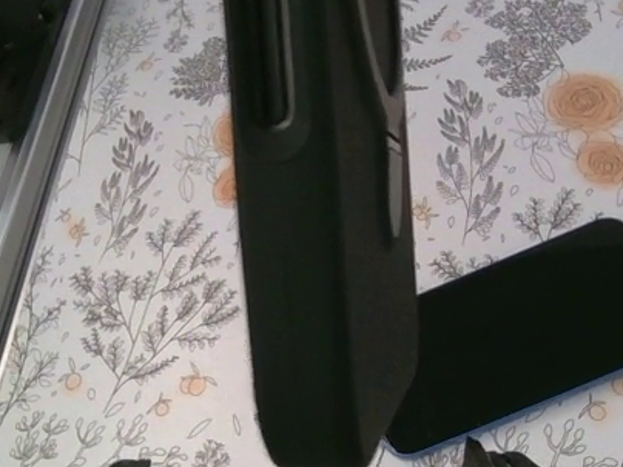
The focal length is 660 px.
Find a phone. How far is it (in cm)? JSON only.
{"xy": [571, 309], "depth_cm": 30.4}
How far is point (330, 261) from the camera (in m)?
0.076
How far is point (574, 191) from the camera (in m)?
0.340
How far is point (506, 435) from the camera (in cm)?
29.1
